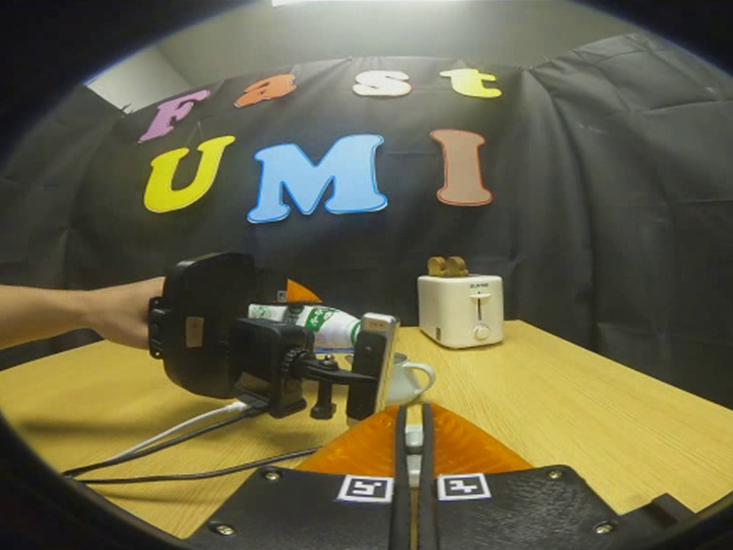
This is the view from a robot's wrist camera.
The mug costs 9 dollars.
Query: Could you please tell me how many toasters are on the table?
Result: There is one toaster on the table.
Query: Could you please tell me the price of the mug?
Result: 9 dollars.
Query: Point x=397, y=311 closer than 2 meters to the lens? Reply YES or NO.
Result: YES
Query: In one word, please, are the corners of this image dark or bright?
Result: Dark
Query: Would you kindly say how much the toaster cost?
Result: Sorry, the photo can't tell.
